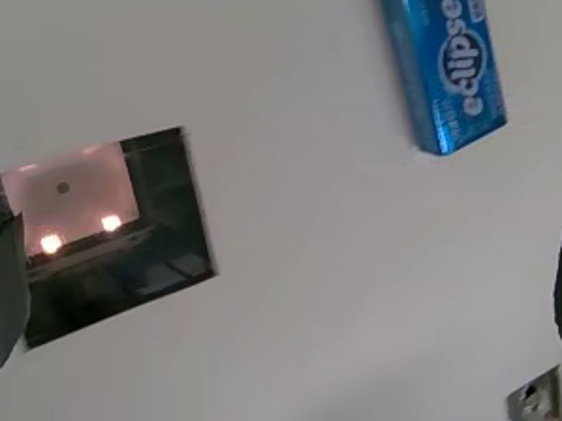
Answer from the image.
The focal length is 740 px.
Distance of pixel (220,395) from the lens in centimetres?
29.5

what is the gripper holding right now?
it doesn't look like it's holding anything.

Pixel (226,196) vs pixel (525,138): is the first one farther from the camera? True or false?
false

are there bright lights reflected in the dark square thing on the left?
yes, two bright lights show up in its shiny surface.

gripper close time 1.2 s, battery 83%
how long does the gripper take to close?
it takes 1.2 s to close.

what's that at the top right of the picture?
a blue eclipse pack

